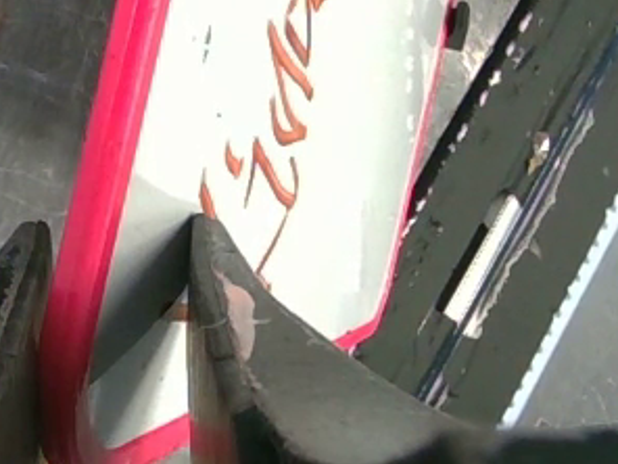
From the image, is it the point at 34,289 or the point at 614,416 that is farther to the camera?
the point at 614,416

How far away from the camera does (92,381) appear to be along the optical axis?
12.0 cm

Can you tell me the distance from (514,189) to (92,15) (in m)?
0.243

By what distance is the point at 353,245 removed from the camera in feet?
0.986

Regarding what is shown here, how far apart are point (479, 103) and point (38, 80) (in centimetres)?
22.6

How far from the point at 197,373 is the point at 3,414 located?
36mm

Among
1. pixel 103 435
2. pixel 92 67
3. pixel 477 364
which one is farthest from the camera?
pixel 477 364

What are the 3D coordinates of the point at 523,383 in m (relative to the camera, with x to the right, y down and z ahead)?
(0.105, 0.075, 0.503)

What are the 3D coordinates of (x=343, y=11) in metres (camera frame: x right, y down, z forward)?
(0.008, -0.052, 0.214)

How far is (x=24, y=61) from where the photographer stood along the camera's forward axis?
311mm

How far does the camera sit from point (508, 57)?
0.461 meters

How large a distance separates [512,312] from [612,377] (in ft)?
0.316

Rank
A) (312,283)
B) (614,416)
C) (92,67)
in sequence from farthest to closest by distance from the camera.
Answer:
(614,416), (92,67), (312,283)

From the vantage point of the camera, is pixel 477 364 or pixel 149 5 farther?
pixel 477 364

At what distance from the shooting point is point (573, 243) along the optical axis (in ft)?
1.664

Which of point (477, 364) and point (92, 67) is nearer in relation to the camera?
point (92, 67)

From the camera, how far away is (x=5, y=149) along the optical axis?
31.3 cm

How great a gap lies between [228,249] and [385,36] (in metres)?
0.157

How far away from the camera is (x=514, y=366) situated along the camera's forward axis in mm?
495

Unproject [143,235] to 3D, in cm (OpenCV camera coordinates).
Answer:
(-2.3, 0.0, 12.5)

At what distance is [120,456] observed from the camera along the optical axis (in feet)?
0.442

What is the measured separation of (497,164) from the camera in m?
0.469

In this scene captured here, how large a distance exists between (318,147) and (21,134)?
144 millimetres
